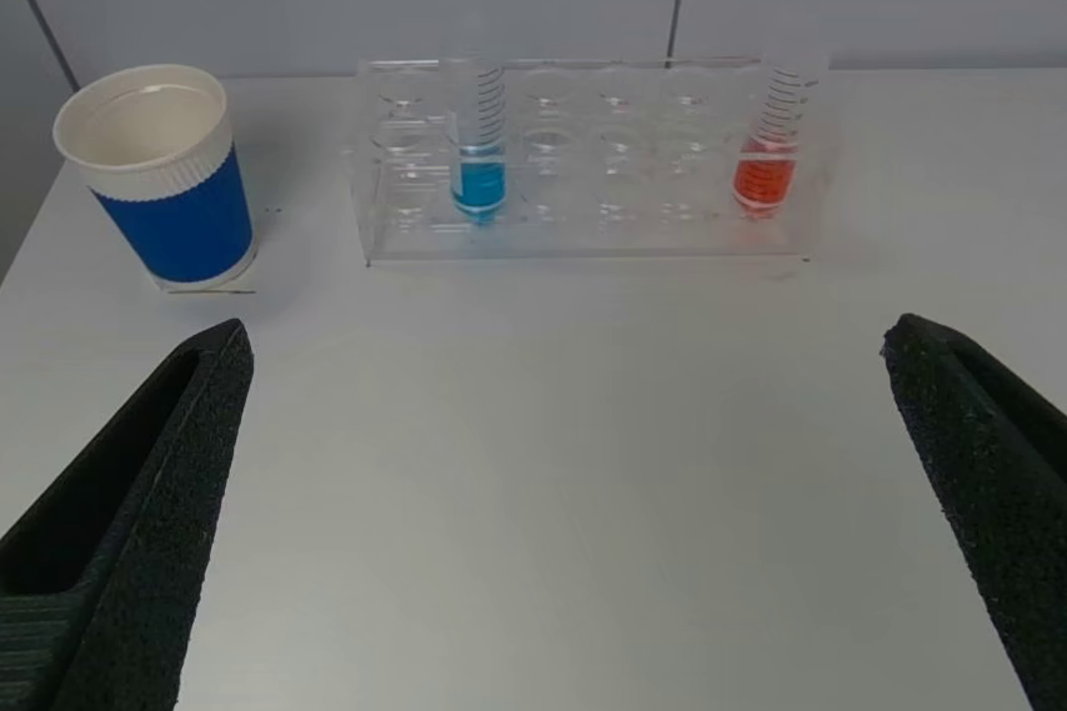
<question>The blue-and-white paper cup located at 144,134 — how wide is it in reality?</question>
<answer>2.6 inches</answer>
<question>Tell me the actual length of the blue-and-white paper cup located at 144,134.</question>
<answer>4.4 inches</answer>
<question>Camera-to-blue-and-white paper cup located at 144,134 range?</question>
<answer>16.1 inches</answer>
